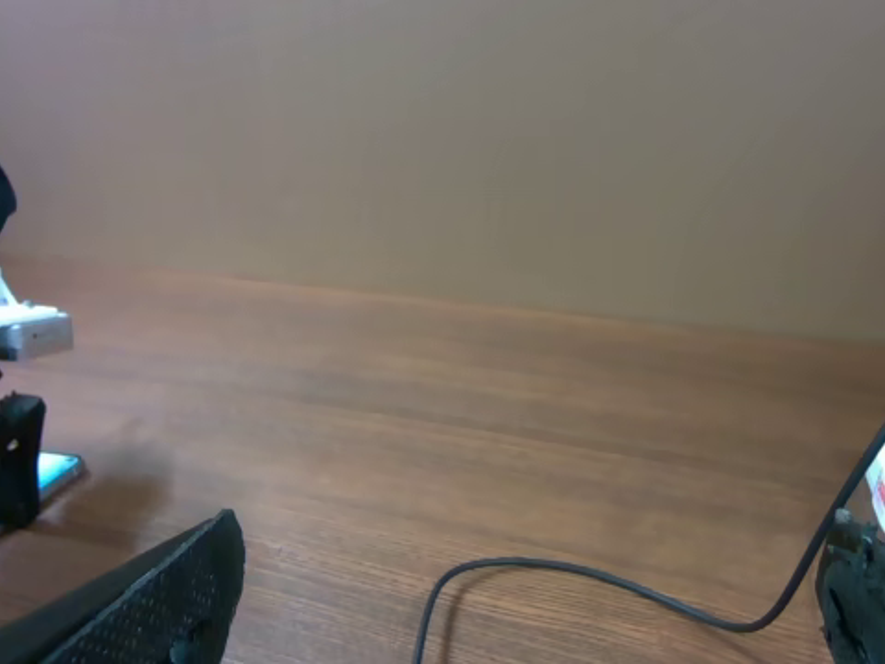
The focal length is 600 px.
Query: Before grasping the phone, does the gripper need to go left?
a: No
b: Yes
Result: b
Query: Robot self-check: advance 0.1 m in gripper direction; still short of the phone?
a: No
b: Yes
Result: b
